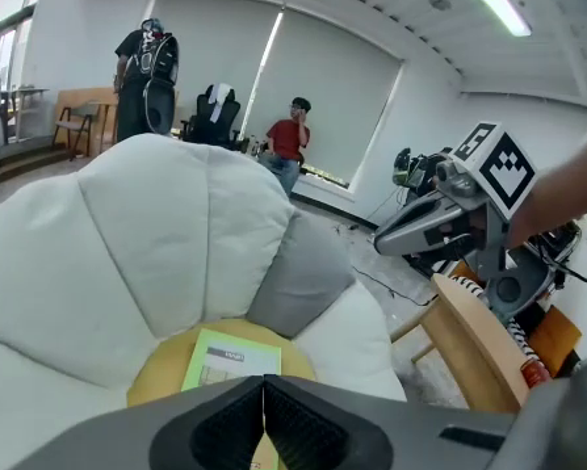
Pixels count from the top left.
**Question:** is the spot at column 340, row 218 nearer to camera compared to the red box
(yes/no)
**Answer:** The camera can't see the red box from here.

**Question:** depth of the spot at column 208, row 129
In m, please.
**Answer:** 2.15 metres

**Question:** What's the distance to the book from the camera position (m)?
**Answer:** 0.25 metres

